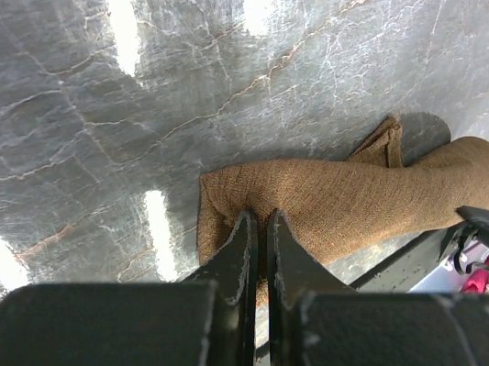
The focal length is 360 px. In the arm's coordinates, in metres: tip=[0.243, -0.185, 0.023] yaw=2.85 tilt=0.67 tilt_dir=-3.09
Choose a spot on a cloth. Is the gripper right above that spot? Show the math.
Cloth: at (358, 202)
Spot straight below the gripper: (239, 193)
Gap right in the picture ≈ 0.051 m
Gap up in the picture ≈ -0.015 m
Picture right, in the arm's axes = (cos(yaw), sin(yaw)) = (cos(2.85), sin(2.85)) = (-0.958, 0.287)
Picture up, in the arm's axes = (-sin(yaw), cos(yaw)) = (-0.287, -0.958)
Move = gap right · picture right + gap up · picture up = 0.051 · (-0.958, 0.287) + (-0.015) · (-0.287, -0.958) = (-0.045, 0.029) m
New position = tip + move = (0.243, -0.185) + (-0.045, 0.029) = (0.198, -0.156) m
Distance to move = √((-0.045)² + 0.029²) = 0.054 m
Lined up (within 0.02 m)? 0.054 ≥ 0.02, so no
